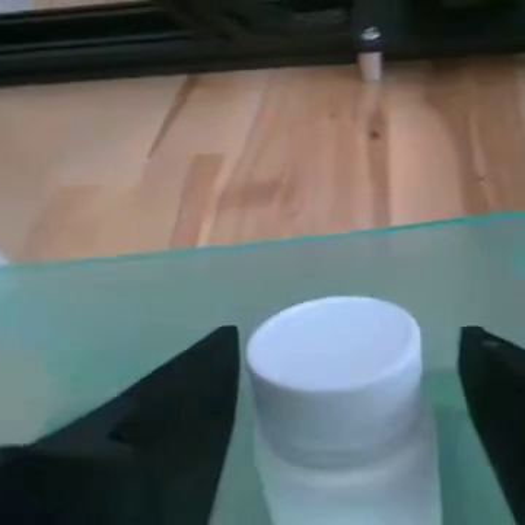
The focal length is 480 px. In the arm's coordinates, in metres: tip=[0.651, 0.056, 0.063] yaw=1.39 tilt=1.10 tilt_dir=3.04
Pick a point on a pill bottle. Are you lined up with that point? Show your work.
Pill bottle: pixel (334, 382)
Spot straight below the gripper: (358, 344)
Offset right in the image ≈ -0.005 m
Offset up in the image ≈ -0.016 m
Image right, in the arm's axes = (cos(yaw), sin(yaw)) = (cos(1.39), sin(1.39)) = (0.180, 0.984)
Image up, in the arm's axes = (-sin(yaw), cos(yaw)) = (-0.984, 0.180)
Move = offset right × image right + offset up × image up = -0.005 × (0.180, 0.984) + (-0.016) × (-0.984, 0.180) = (0.015, -0.008) m
Goal = tip + move = (0.651, 0.056) + (0.015, -0.008) = (0.666, 0.048) m
Distance to move = √(0.015² + (-0.008)²) = 0.017 m
Lined up (within 0.02 m)? 0.017 < 0.02, so yes
